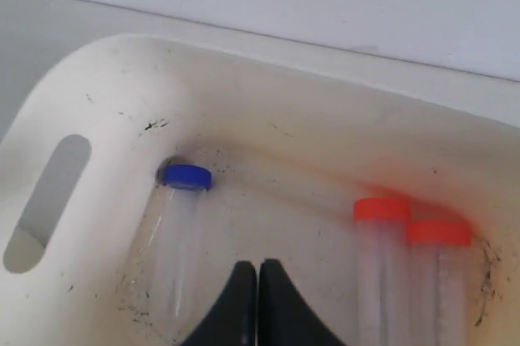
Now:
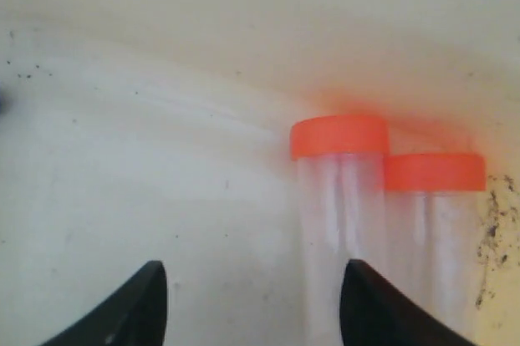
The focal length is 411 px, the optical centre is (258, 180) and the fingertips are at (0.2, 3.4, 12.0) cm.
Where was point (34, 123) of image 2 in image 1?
[224, 194]
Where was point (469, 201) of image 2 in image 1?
[462, 252]
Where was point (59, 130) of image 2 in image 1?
[235, 199]
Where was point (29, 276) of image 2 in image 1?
[217, 271]
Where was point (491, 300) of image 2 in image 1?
[486, 319]
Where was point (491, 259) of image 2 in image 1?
[488, 293]
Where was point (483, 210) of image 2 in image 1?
[481, 260]
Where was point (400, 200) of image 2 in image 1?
[418, 247]
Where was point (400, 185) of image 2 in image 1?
[416, 238]
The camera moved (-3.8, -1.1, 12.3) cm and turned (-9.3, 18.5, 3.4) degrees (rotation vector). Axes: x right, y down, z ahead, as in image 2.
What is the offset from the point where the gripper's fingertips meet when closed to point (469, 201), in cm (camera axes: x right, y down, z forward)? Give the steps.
Same point in image 1: (462, 252)
Lens distortion: small
Without the rotation = (462, 252) rotated by (9.3, -18.5, -3.4) degrees = (315, 173)
Shift in x = 315 - 469 = -154 px
Pixels from centre = 315 - 258 = 57 px
Depth = (focal length × move right - pixels from centre × move ahead) / shift = (411 × (-3.8) - 57 × 12.3) / (-154) = (-1561.8 - 701.1) / (-154) = -2262.9 / (-154) = 14.7 cm
Right of the camera = (x - centre x) × depth / focal length = (469 - 258) × 14.7 / 411 = 7.5 cm
Down from the camera = (y - centre y) × depth / focal length = (201 - 180) × 14.7 / 411 = 0.8 cm
From the fingertips = (right, down, depth) - fingertips = (7.5, 0.8, 14.7) - (0.2, 3.4, 12.0) = (7.3, -2.6, 2.7) cm
Between the fingers? no
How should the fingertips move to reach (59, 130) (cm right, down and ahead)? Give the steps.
Same point in image 1: (235, 199)
Lens distortion: small, but the parallax is too slight for a reliable depth
Estimated depth ≈ 15.4 cm
Right of the camera = (x - centre x) × depth / focal length = (59 - 258) × 15.4 / 411 = -7.5 cm
Down from the camera = (y - centre y) × depth / focal length = (130 - 180) × 15.4 / 411 = -1.9 cm
From the fingertips = (right, down, depth) - fingertips = (-7.5, -1.9, 15.4) - (0.2, 3.4, 12.0) = (-7.7, -5.3, 3.4) cm
Between the fingers? no
